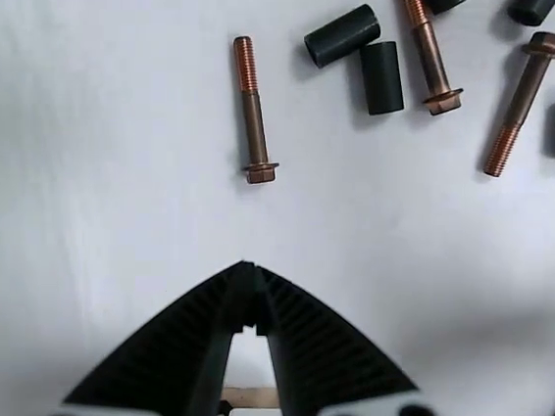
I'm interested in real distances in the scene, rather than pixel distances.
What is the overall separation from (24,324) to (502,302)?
0.897 ft

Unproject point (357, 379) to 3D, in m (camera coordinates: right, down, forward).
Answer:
(0.016, 0.034, 0.087)

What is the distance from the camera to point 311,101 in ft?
0.765

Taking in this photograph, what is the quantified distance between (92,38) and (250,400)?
0.718 ft

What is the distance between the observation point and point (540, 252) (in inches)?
9.76

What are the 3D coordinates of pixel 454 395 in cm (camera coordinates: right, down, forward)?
(10.5, 11.2, 26.2)

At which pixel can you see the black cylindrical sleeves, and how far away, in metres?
[382, 75], 0.221 metres

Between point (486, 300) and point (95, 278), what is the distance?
222mm

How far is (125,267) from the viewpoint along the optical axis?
0.248 m

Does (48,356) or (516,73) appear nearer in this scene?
(516,73)

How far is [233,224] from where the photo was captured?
0.244 meters

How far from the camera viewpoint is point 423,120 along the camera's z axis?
23.5cm

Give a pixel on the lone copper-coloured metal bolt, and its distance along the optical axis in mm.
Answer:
[254, 105], 230 mm

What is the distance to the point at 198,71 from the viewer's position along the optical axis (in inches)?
9.06

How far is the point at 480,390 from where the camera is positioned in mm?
262

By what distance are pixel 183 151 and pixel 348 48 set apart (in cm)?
9.9

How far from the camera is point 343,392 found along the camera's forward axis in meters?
0.083

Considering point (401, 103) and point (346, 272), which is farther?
point (346, 272)
